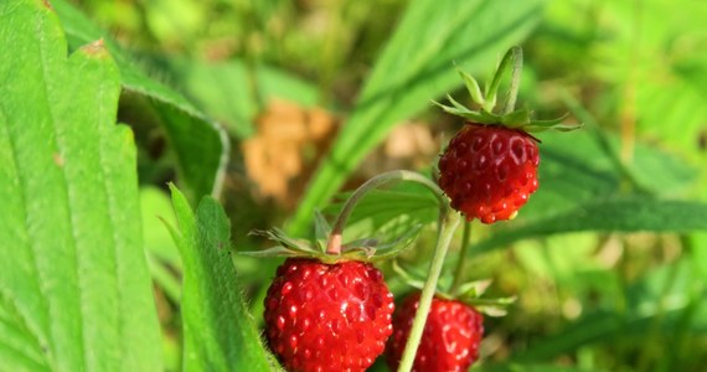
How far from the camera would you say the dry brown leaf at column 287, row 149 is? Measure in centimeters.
33.4cm

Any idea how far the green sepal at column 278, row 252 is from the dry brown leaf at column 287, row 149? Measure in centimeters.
15.8cm

